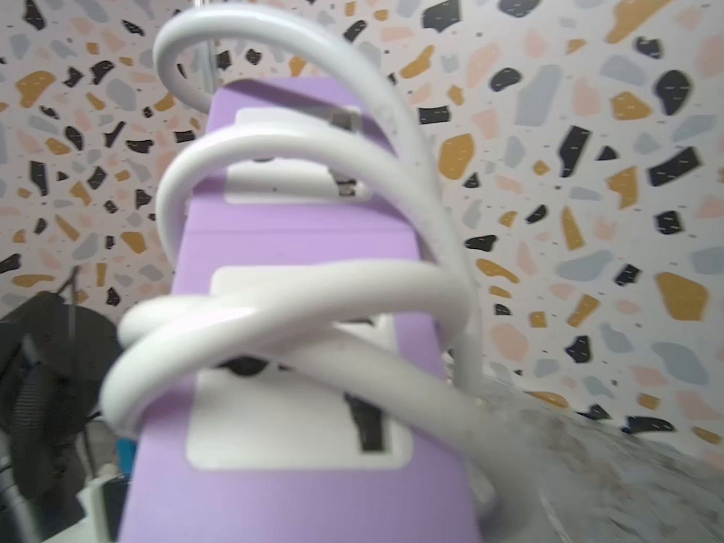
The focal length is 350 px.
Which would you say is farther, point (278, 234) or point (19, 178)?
point (19, 178)

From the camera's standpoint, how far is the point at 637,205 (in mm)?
501

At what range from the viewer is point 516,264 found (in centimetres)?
59.2

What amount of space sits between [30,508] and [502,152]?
2.027 feet

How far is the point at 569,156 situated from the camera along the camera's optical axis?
0.524 metres

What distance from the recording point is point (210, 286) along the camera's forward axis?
5.7 cm

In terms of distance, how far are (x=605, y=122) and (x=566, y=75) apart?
0.238ft

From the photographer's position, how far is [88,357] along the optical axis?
7.16 inches

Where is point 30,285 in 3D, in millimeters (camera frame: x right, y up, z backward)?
(-637, -24, -576)

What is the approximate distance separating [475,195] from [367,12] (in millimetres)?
330

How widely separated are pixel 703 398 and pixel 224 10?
660mm

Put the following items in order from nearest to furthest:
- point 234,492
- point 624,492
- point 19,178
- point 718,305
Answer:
point 234,492, point 624,492, point 718,305, point 19,178

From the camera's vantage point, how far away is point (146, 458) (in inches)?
1.72

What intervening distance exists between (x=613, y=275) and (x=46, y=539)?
0.632 m

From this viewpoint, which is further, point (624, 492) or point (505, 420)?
point (505, 420)

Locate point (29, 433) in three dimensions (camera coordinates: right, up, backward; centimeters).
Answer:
(-18.6, -8.5, -16.6)

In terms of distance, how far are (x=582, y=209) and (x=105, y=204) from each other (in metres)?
0.840

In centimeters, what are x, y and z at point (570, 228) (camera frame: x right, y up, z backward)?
(27.5, 5.4, -54.4)

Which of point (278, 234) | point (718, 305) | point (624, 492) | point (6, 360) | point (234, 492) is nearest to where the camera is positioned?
point (234, 492)

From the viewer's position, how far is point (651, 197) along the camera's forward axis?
19.42 inches

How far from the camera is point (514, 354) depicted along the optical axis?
630mm

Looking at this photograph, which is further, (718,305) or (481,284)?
(481,284)

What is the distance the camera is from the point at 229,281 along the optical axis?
0.192ft
